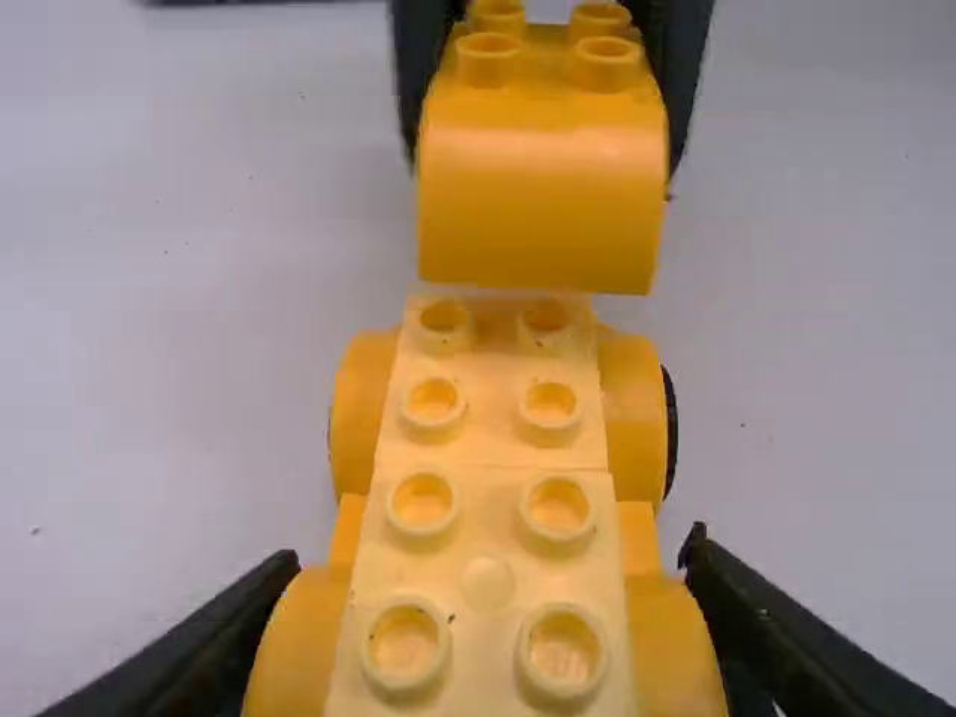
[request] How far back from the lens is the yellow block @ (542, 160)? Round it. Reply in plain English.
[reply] The camera is separated from the yellow block @ (542, 160) by 3 inches.
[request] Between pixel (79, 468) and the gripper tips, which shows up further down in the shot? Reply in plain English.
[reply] The gripper tips are further down in the shot.
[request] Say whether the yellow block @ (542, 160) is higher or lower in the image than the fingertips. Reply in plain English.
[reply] In the image, the yellow block @ (542, 160) appears higher than the fingertips.
